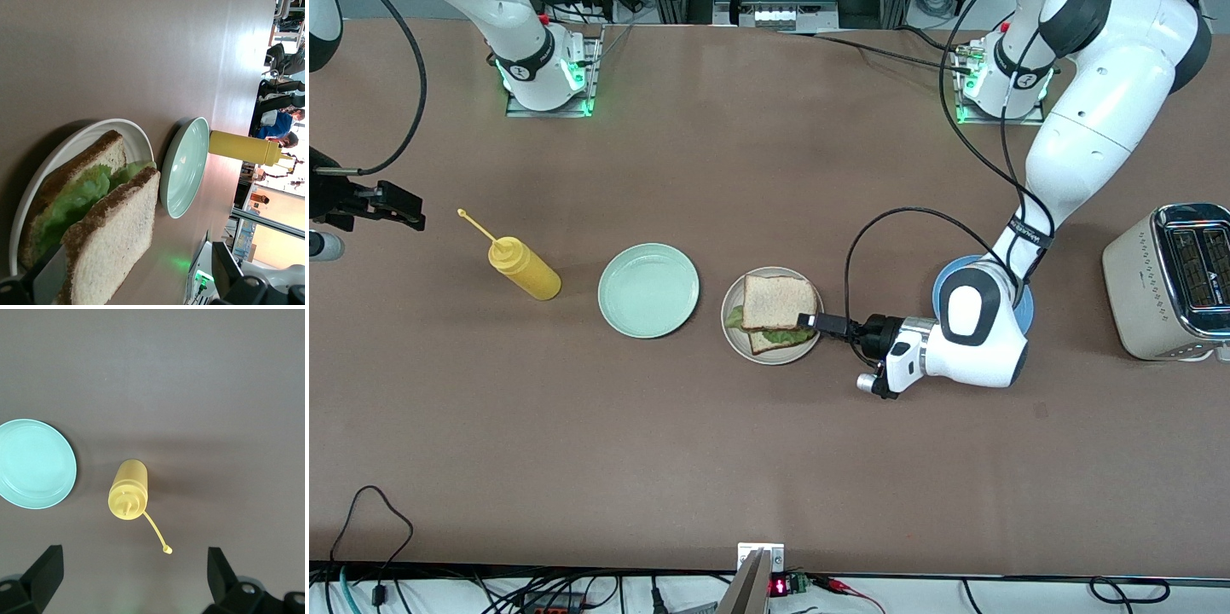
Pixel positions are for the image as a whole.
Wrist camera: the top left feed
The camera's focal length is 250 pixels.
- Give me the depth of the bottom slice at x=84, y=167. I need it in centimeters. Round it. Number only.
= 22
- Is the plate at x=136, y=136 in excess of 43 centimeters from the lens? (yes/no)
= no
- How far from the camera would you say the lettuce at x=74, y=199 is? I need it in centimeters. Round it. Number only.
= 21
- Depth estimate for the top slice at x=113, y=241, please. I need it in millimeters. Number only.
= 213
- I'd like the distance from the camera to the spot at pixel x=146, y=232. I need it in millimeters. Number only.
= 277
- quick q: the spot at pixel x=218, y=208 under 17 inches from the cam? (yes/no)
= no
